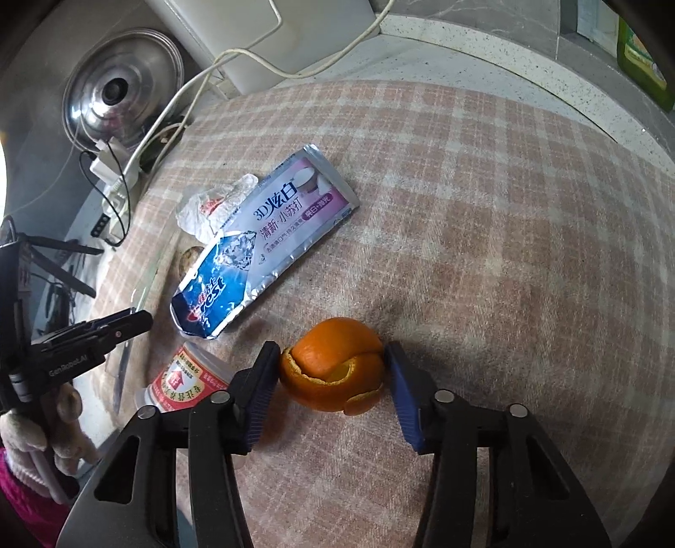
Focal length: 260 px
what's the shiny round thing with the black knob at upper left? It's a metal pot lid.
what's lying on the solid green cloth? The cloth isn't solid green, it's a pinkish-beige plaid, with a blue and purple packet among the things on it.
What is the depth value of the curled orange peel at pixel <333, 364>? 9.5 cm.
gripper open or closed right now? It's closed around an orange, so the jaws are held apart by it.
